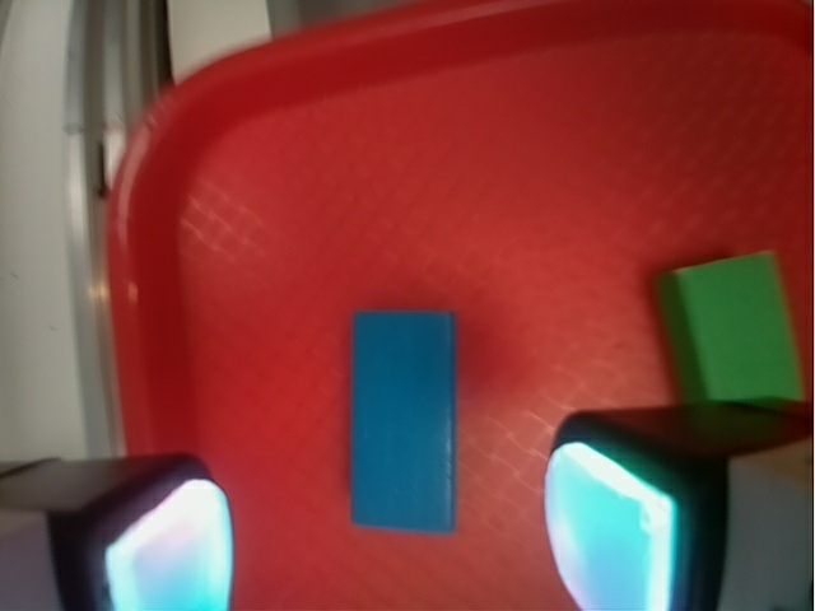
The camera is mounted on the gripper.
Suppose the blue block at <403, 420> was accidentally set down in the green block at <726, 315>'s spot. To return it, should it go left or right in this view?
left
If the gripper drifted off the green block at <726, 315> and ended up over the blue block at <403, 420>, which way did it drift, right or left?
left
Suppose the wrist-camera picture is spun 180 degrees. Of the blue block at <403, 420> or the green block at <726, 315>, which ends up closer to the image's top?
the blue block
